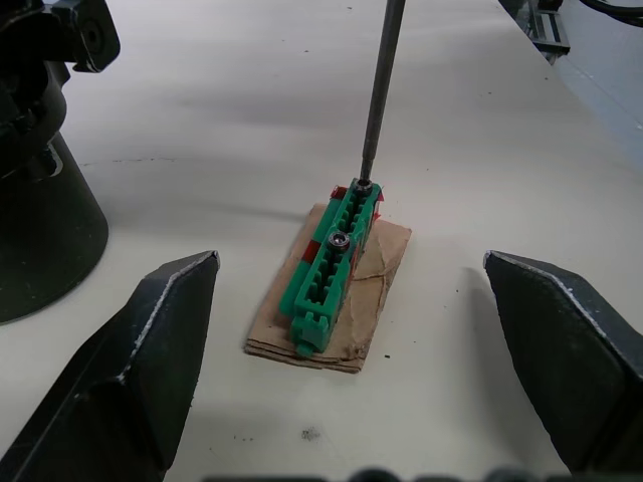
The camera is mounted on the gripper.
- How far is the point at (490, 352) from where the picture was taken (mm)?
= 94
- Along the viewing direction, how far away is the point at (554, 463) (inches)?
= 3.1
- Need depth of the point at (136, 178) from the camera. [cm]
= 13.3
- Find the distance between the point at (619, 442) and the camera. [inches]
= 2.4
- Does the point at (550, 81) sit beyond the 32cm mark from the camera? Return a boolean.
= false
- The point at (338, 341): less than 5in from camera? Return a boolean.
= true
